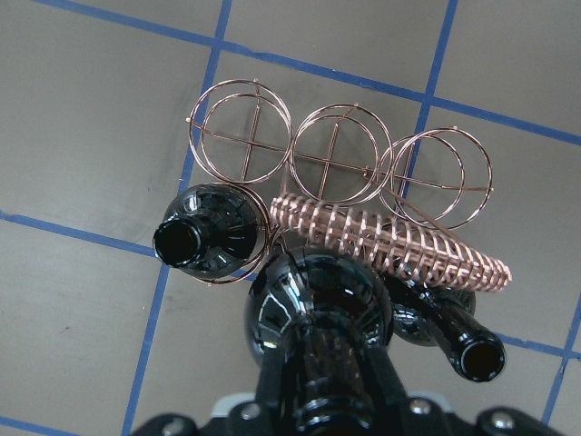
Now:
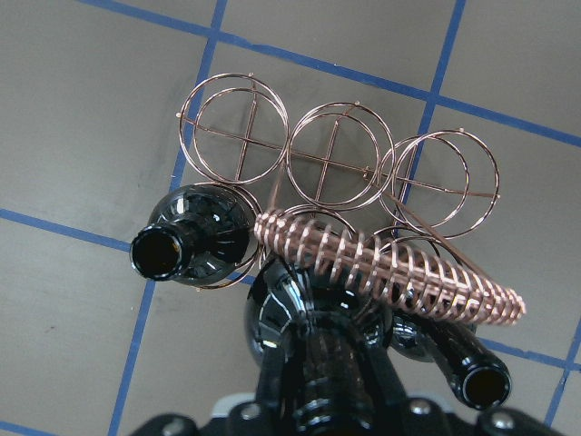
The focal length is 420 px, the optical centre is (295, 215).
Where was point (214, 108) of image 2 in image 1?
[220, 114]
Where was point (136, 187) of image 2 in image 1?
[146, 191]
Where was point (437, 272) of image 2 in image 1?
[432, 245]
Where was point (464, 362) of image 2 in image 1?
[461, 338]
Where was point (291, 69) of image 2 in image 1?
[292, 75]
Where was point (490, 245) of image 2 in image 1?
[487, 239]
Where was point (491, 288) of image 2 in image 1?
[480, 259]
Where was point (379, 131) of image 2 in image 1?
[377, 131]
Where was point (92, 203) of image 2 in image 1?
[104, 207]
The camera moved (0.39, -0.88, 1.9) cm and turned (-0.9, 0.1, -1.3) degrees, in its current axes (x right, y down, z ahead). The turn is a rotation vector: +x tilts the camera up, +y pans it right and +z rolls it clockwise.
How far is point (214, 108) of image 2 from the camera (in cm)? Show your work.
In image 1: (220, 114)
Lens distortion: small
Corrected for the turn = (220, 114) rotated by (0.9, -0.1, 1.3) degrees = (221, 105)
Parallax in x = 221 − 214 = 7 px, too small to triangulate
Depth ≈ 43.7 cm
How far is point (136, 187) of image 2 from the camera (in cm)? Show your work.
In image 1: (146, 191)
Lens distortion: small
Corrected for the turn = (146, 191) rotated by (0.9, -0.1, 1.3) degrees = (146, 181)
Parallax in x = 146 − 136 = 10 px
Pixels from centre = 146 − 295 = -149 px
Depth = (focal length × move right − pixels from centre × move ahead) / parallax = (420 × 0.39 − (-149) × 1.9) / 10 = (163.8 − (-283.1)) / 10 = 446.9 / 10 = 44.7 cm
